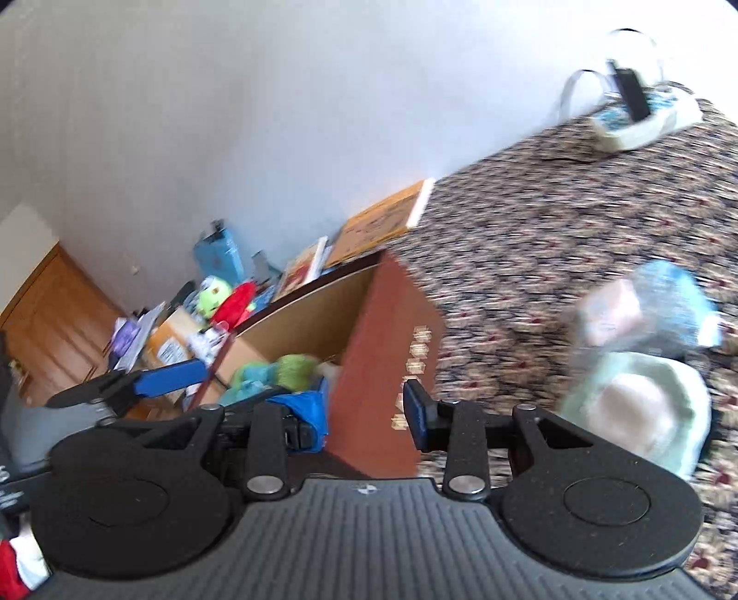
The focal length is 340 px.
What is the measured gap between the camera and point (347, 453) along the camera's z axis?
0.700 ft

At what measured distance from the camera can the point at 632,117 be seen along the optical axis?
0.30 metres

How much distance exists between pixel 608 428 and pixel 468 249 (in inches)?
12.99

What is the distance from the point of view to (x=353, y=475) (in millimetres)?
226

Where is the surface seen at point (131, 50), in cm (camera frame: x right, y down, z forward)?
(-71.7, -75.2, 63.8)

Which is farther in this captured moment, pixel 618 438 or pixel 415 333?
pixel 415 333

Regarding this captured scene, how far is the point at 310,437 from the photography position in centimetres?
9.6

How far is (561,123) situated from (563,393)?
1.756ft

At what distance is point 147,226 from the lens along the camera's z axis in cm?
125.6

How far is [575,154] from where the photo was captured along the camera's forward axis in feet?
1.37

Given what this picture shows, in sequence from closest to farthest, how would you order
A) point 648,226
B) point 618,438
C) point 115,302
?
1. point 618,438
2. point 648,226
3. point 115,302

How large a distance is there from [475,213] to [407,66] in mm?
330

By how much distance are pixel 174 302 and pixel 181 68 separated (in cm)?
78.7

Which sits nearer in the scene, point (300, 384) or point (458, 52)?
point (300, 384)

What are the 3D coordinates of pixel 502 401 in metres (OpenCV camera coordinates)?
(0.110, 0.084, 0.260)

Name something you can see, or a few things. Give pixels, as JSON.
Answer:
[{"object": "wooden door", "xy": [45, 314]}]

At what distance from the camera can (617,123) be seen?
0.33 m

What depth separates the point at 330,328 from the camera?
18.08 inches
